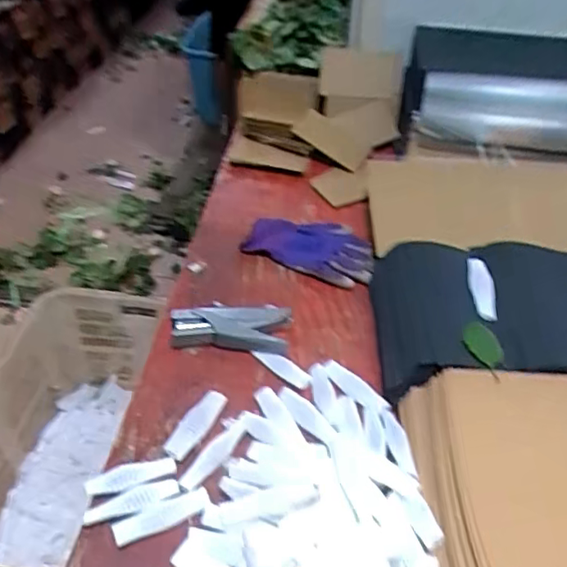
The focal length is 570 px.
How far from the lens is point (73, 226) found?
2.218 m

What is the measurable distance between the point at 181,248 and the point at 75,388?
28.14 inches

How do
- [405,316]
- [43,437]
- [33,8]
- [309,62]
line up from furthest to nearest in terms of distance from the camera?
[33,8], [43,437], [309,62], [405,316]

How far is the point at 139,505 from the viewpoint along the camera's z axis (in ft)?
1.800

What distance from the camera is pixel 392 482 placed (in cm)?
56.0

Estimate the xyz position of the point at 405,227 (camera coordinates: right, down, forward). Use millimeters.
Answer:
(232, -106, 1088)

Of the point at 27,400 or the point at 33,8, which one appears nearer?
the point at 27,400

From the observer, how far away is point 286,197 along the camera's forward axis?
973 millimetres

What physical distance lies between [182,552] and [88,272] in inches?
66.06

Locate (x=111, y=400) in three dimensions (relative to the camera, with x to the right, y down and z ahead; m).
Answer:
(-0.488, 0.330, 1.622)

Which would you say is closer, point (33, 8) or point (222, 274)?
point (222, 274)

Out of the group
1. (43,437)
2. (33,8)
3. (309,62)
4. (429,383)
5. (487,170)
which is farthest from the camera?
(33,8)

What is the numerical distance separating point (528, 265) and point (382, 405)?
253 millimetres

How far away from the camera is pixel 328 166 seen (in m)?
1.025

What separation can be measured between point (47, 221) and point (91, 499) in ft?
6.458

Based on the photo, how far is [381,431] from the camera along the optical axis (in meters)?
0.615

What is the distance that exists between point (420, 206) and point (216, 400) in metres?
0.579

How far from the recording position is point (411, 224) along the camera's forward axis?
108.5 cm

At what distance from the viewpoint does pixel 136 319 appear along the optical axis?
1.486 m

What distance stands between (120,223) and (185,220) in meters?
0.281

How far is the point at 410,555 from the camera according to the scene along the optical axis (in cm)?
49.7

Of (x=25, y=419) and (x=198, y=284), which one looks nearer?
(x=198, y=284)

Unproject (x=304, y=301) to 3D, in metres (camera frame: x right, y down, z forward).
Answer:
(0.029, 0.026, 0.808)
